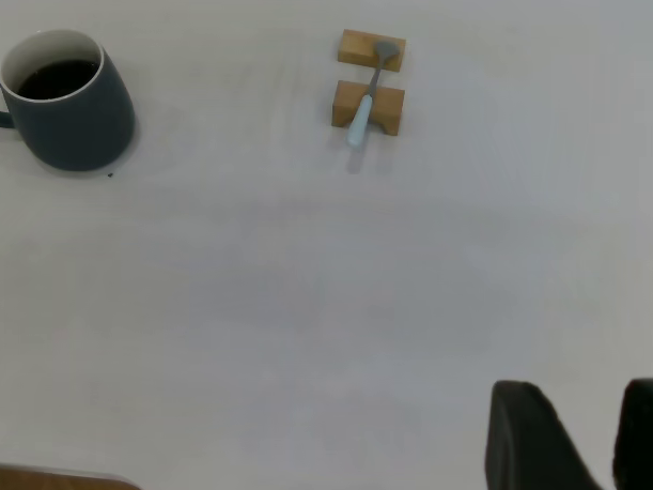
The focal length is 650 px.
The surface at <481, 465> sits 0.46 m from the camera.
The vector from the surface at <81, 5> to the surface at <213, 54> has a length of 0.15 m.
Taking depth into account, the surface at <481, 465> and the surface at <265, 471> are 0.15 m apart.
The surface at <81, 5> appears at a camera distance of 0.67 m.
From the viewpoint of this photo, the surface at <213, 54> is 0.65 m away.
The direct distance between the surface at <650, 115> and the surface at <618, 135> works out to 0.05 m.
